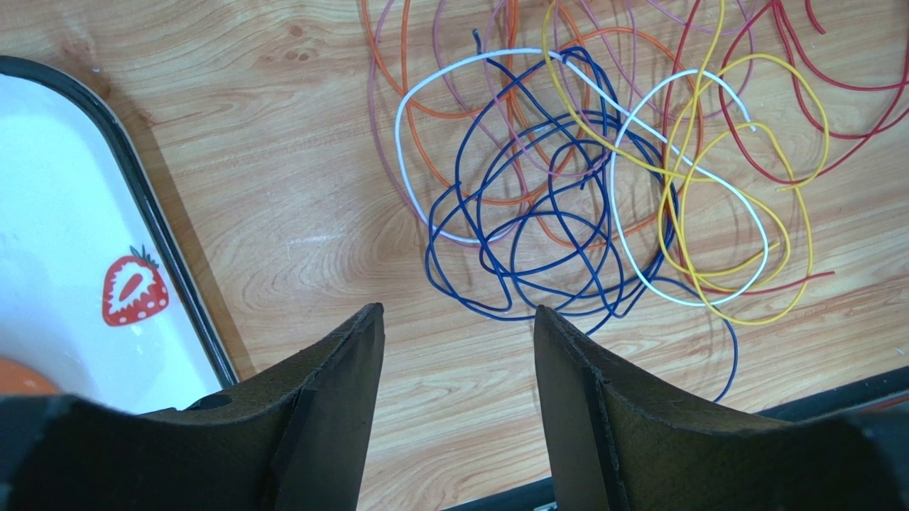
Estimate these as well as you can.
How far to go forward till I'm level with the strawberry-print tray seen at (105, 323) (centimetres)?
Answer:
3.6 cm
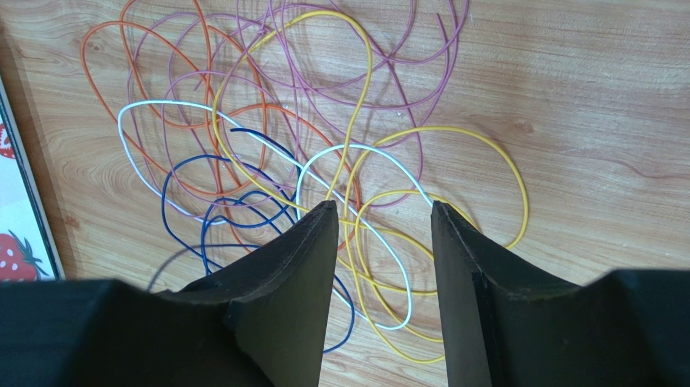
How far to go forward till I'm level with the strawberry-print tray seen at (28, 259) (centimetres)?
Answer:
8.4 cm
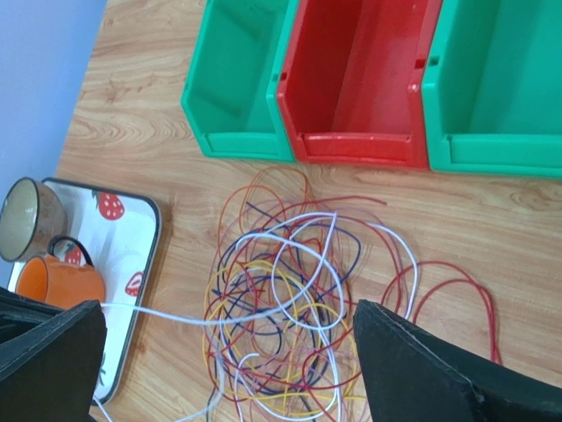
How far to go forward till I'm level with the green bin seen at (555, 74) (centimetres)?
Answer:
21.6 cm
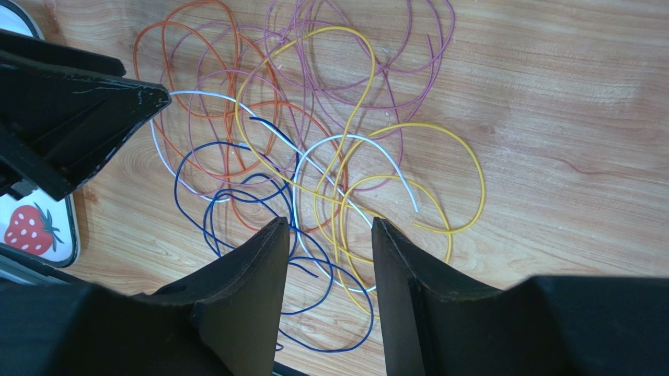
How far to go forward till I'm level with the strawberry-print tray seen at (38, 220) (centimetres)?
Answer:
12.8 cm
